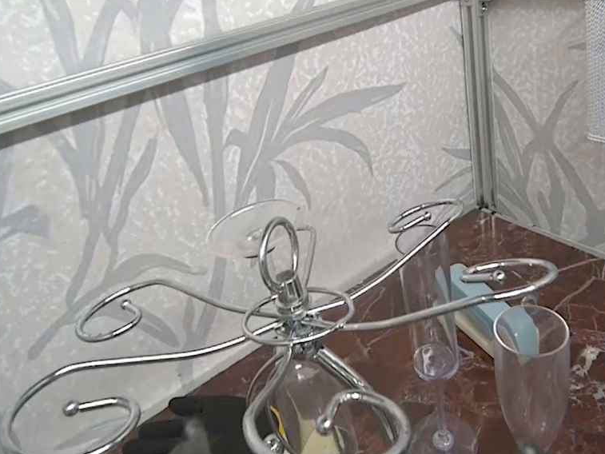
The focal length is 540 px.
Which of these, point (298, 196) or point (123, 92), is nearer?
point (123, 92)

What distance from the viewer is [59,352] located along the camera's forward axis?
0.683 m

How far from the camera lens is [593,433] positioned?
55.2cm

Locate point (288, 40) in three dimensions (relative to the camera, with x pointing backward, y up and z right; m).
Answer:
(-0.683, 0.228, -0.015)

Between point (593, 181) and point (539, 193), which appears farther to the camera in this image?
point (539, 193)

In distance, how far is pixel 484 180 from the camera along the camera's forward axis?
0.987 meters

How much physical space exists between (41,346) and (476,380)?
19.97 inches

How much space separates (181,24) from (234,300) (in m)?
0.360

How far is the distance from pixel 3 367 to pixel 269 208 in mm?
353

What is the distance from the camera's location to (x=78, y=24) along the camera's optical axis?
581mm

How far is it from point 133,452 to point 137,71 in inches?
15.62

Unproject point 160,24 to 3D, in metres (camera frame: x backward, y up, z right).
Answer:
(-0.624, 0.222, -0.162)

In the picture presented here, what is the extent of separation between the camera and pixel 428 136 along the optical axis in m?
0.909

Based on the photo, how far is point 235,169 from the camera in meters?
0.734

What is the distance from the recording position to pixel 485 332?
667 mm

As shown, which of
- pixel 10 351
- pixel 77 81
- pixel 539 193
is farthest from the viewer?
pixel 539 193

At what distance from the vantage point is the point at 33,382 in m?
0.676

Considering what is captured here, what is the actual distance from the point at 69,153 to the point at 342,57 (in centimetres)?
38.3

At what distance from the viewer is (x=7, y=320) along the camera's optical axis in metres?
0.640

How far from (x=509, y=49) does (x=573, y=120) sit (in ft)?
0.498

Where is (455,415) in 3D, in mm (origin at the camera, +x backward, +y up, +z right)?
(-610, -194, 174)

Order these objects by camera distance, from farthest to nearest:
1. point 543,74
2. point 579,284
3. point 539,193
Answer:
1. point 539,193
2. point 543,74
3. point 579,284

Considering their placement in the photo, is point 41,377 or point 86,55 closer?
point 86,55
